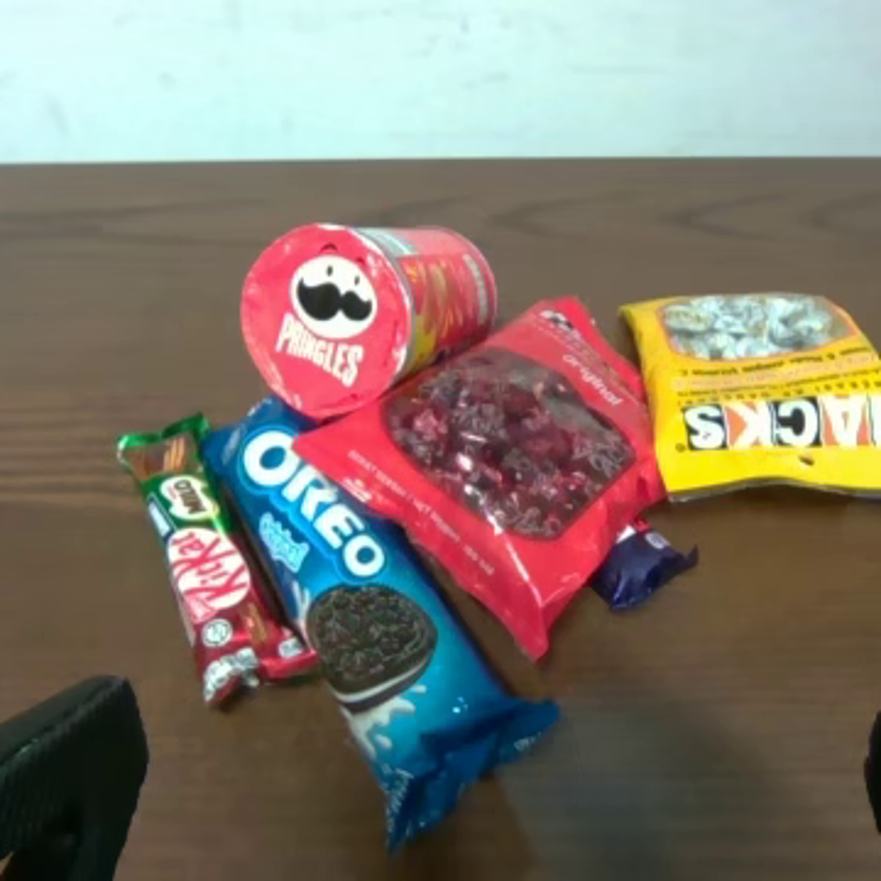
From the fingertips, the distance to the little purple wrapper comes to 19.1 cm.
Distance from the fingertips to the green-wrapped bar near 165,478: 23.8 cm.
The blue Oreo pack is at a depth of 23.2 cm.
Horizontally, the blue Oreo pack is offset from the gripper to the left.
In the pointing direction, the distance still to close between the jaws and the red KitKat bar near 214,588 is 14.3 cm.
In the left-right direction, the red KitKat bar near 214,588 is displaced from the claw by 9.4 cm to the left.
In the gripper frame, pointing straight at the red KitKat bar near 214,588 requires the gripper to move down.
